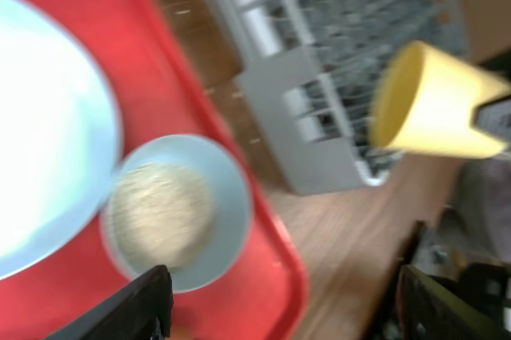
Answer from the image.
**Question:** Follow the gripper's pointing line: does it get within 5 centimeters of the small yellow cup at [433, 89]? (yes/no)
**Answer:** No.

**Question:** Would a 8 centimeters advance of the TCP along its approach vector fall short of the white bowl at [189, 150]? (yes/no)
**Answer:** Yes.

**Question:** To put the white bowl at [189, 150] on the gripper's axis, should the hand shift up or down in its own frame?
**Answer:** Down.

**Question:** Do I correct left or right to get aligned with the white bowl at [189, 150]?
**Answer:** Left.

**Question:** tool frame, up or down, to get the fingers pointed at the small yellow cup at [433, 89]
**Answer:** Up.

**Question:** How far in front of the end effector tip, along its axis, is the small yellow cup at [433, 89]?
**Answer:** 13.2 centimeters.

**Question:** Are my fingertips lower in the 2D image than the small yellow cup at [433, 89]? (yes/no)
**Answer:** Yes.

